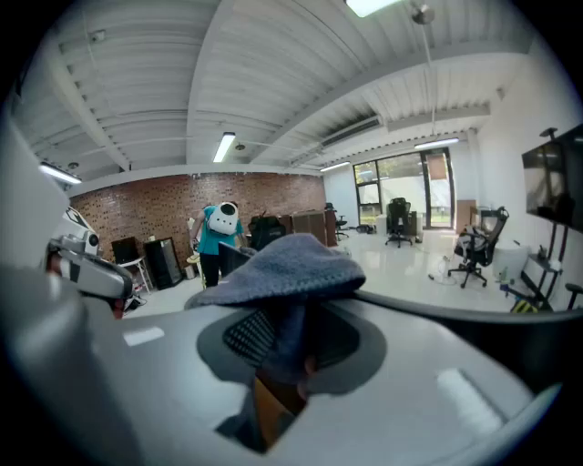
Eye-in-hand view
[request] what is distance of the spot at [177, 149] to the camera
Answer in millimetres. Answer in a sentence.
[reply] Measured from the camera, the spot at [177, 149] is 2247 mm away.
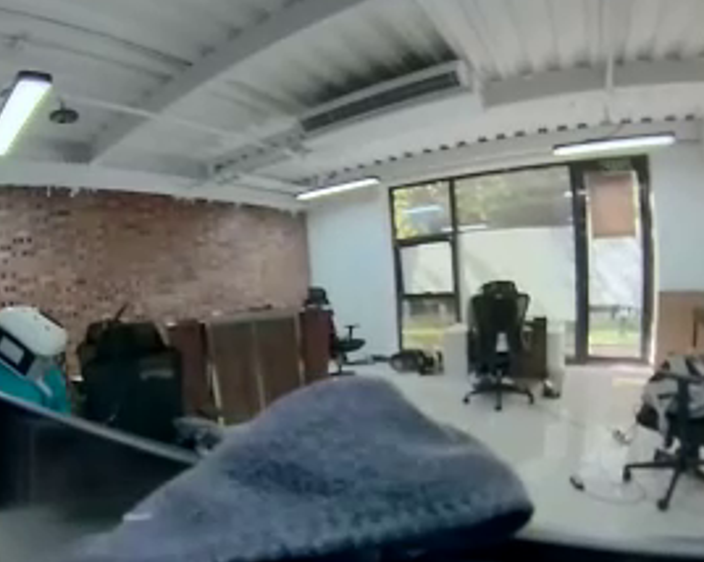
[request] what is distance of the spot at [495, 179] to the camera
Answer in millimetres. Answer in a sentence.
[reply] Measured from the camera, the spot at [495, 179] is 5143 mm away.
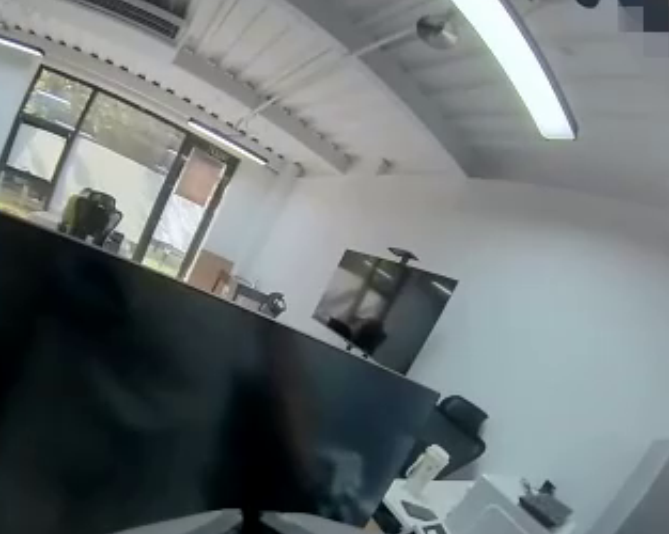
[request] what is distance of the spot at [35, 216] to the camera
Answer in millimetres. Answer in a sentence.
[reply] Measured from the camera, the spot at [35, 216] is 3104 mm away.
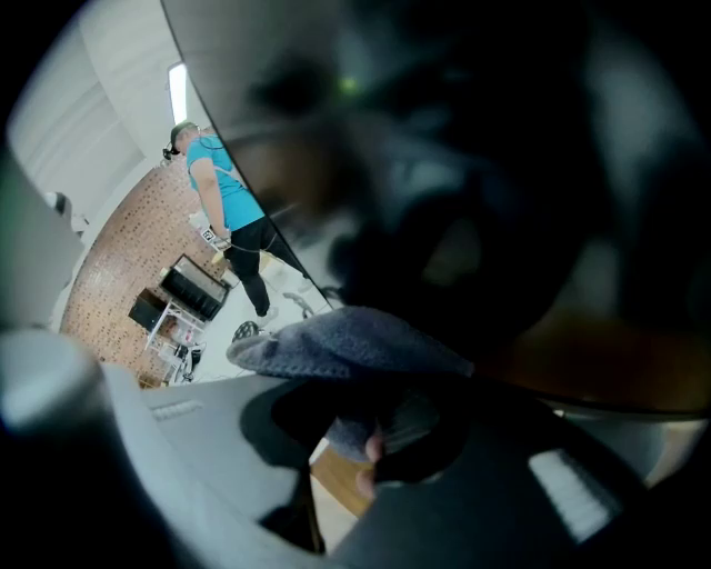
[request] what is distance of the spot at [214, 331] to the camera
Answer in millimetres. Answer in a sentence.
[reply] Measured from the camera, the spot at [214, 331] is 2028 mm away.
